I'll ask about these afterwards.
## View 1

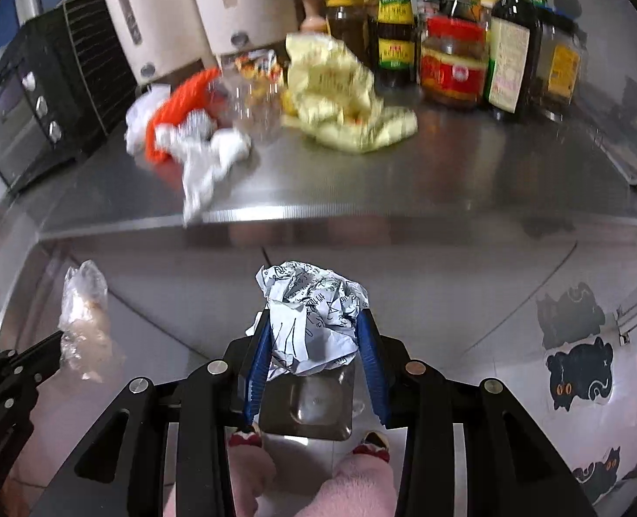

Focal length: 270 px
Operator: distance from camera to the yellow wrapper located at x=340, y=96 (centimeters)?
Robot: 20.8 centimeters
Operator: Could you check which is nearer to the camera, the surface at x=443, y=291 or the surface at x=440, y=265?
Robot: the surface at x=440, y=265
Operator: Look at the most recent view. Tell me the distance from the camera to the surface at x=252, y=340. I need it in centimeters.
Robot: 9.5 centimeters
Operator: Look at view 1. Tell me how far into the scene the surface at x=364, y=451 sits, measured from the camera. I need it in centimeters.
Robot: 63.1 centimeters
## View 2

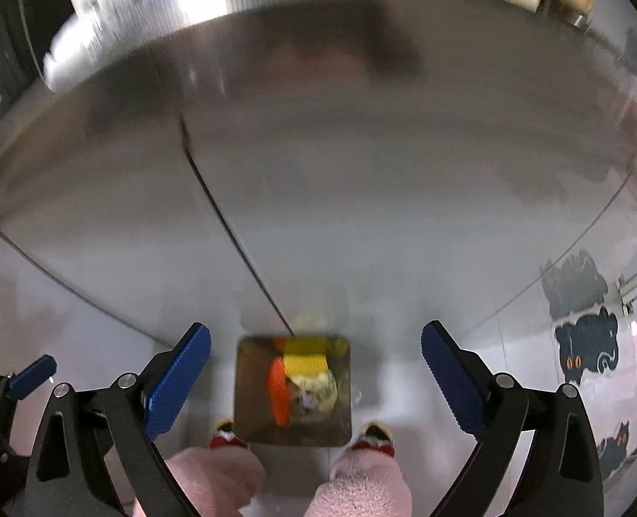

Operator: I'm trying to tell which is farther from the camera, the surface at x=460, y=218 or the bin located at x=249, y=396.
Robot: the bin located at x=249, y=396
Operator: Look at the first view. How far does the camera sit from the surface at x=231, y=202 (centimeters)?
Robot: 19.6 centimeters
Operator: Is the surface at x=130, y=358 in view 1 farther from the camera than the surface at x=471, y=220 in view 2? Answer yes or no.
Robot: yes
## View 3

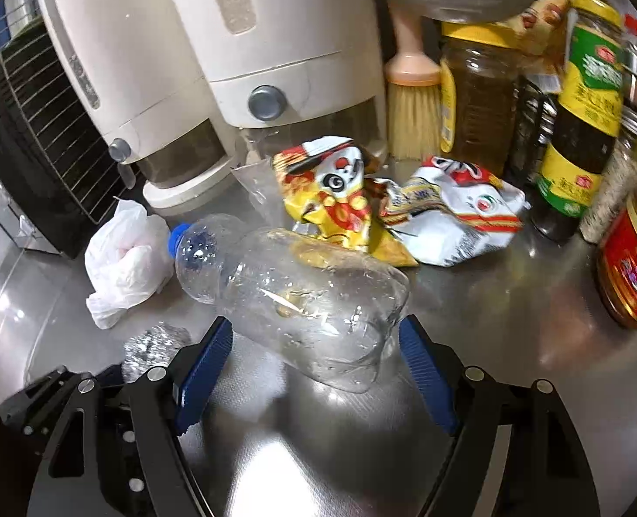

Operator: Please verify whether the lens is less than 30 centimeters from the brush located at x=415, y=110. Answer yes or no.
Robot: yes
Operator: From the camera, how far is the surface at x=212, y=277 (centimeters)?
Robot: 14.0 centimeters
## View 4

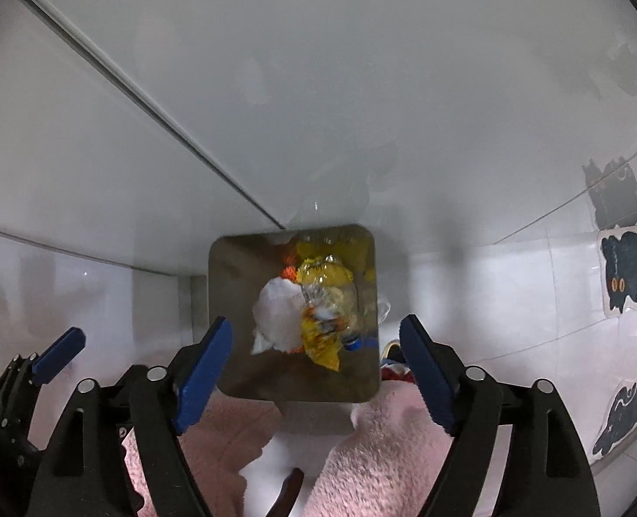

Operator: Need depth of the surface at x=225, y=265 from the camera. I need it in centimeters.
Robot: 31.8 centimeters
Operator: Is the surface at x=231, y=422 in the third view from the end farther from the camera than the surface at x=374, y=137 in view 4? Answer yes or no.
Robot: yes
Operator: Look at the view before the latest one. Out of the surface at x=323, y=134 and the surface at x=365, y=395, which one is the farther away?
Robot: the surface at x=323, y=134
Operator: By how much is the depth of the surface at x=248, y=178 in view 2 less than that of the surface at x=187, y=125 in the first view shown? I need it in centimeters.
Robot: 8.0 centimeters
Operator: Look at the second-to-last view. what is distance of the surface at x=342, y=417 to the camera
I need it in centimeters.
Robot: 12.2 centimeters
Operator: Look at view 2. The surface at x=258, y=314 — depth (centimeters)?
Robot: 35.5 centimeters
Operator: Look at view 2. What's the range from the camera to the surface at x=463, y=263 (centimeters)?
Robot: 23.0 centimeters
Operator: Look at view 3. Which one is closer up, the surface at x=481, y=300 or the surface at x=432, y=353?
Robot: the surface at x=432, y=353
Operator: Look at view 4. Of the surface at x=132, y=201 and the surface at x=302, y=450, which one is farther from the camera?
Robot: the surface at x=302, y=450
